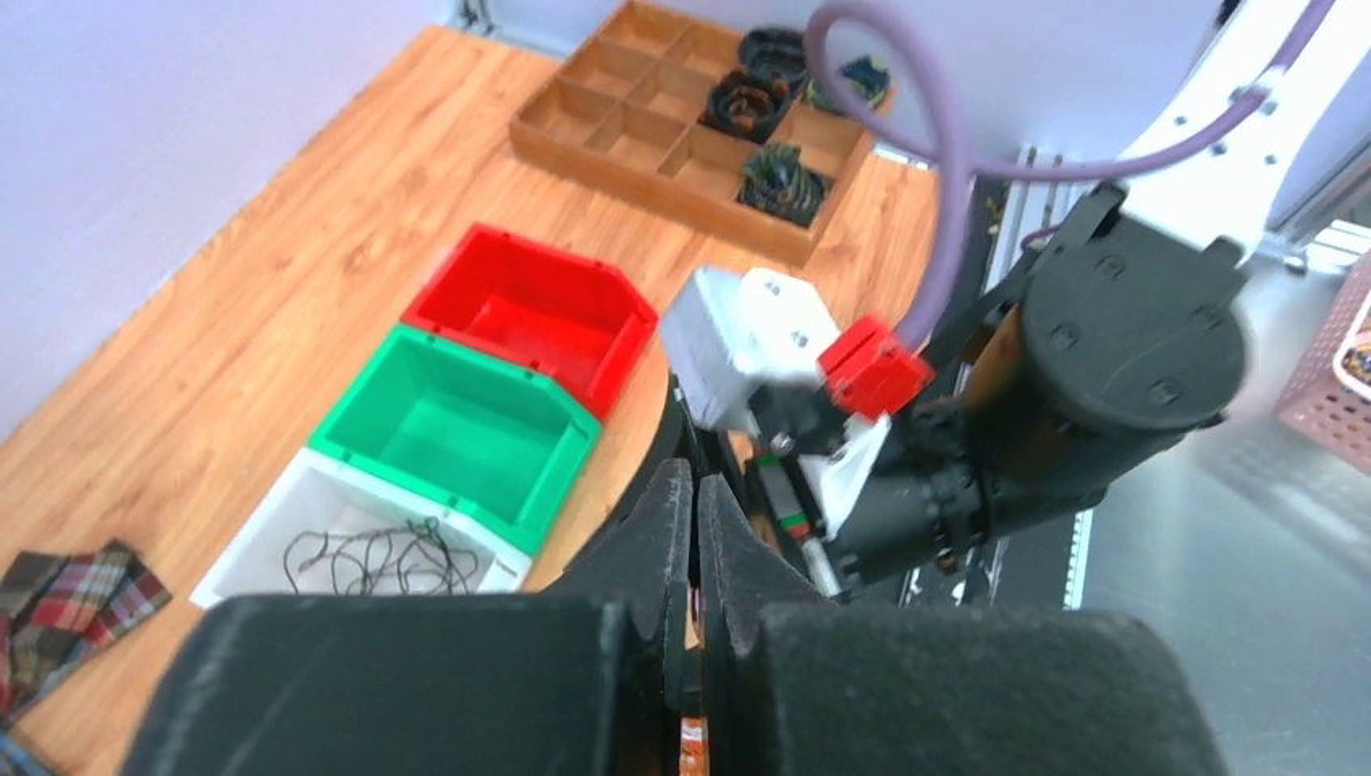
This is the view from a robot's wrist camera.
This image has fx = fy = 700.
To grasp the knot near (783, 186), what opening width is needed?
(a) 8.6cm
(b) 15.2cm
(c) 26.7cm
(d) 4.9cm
a
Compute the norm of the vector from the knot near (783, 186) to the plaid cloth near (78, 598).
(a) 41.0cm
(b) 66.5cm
b
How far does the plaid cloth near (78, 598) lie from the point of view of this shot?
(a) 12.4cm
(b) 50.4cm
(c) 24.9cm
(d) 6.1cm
b
